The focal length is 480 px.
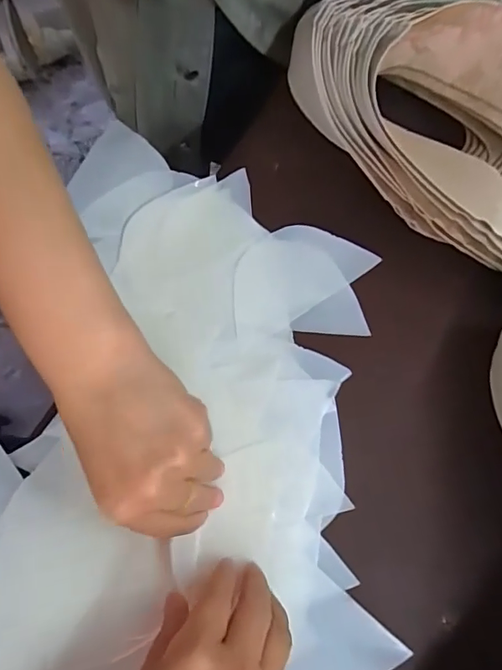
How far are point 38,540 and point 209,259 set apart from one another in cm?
22.3

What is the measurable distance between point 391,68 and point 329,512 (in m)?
0.35

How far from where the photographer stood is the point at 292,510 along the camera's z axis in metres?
0.32

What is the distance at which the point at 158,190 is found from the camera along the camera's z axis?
0.40m

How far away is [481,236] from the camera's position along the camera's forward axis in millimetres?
292

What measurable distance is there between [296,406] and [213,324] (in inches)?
3.41

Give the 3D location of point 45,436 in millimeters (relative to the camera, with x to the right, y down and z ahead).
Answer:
(-140, 71, 342)

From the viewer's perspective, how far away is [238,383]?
0.34m

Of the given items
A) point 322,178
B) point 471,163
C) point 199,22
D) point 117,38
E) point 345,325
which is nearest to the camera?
point 471,163

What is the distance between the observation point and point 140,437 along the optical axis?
23.4 cm

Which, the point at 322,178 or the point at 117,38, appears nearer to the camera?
the point at 322,178

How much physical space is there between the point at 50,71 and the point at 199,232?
4.723 ft

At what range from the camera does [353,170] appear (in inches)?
15.14

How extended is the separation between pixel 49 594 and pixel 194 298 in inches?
8.30

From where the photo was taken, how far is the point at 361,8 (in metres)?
0.36

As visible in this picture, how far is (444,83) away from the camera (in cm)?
38.4

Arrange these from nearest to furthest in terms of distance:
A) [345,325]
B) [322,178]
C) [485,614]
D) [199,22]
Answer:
1. [485,614]
2. [345,325]
3. [322,178]
4. [199,22]

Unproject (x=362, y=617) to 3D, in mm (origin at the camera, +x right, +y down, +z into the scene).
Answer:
(70, 176, 286)

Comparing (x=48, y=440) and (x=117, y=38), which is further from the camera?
(x=117, y=38)

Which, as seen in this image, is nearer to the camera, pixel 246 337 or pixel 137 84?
pixel 246 337

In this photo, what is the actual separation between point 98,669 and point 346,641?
0.14 m

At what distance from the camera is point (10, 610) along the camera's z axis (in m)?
0.28

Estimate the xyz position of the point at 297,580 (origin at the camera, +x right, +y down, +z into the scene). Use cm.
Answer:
(3.1, 15.7, 29.7)
